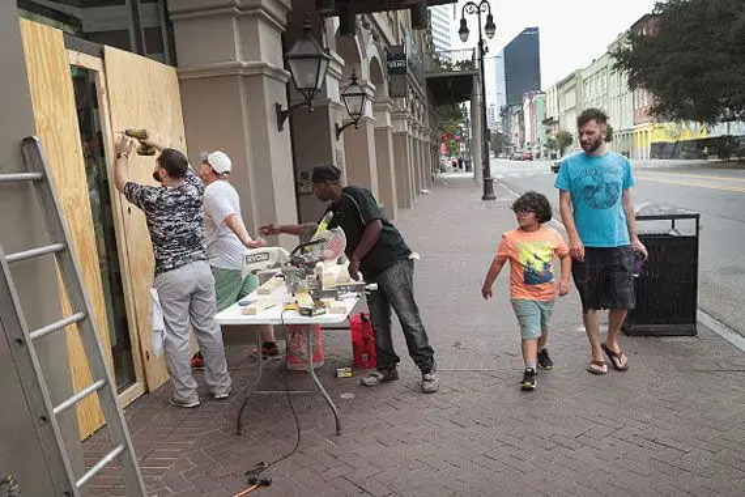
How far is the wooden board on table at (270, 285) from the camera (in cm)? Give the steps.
Endpoints: (258, 294), (282, 277)
Real size ~ 22.4 cm
Apparent size = sqrt((282 - 258)**2 + (294 - 277)**2) = 29 px
Focal length ~ 650 px
Depth = focal length * real size / apparent size = 650 * 22.4 / 29 = 502.1 cm
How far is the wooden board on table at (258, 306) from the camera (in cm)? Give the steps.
Endpoints: (242, 313), (274, 302)
Real size ~ 23.6 cm
Apparent size = sqrt((274 - 242)**2 + (313 - 302)**2) = 34 px
Depth = focal length * real size / apparent size = 650 * 23.6 / 34 = 451.2 cm
